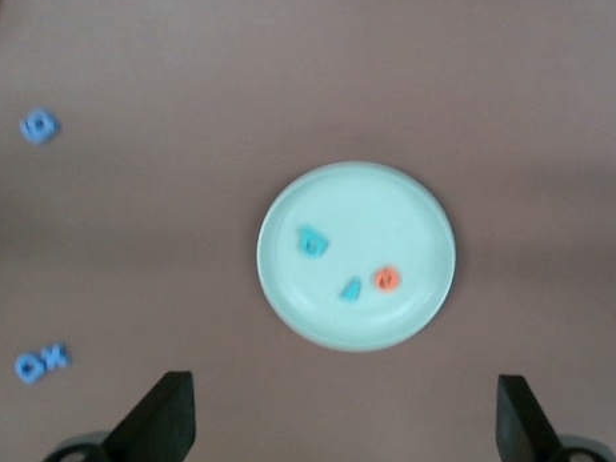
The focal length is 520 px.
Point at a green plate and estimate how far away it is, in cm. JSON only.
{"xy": [356, 244], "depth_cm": 53.6}
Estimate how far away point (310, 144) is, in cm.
51.6
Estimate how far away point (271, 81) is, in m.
0.502
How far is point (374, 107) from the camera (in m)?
0.504
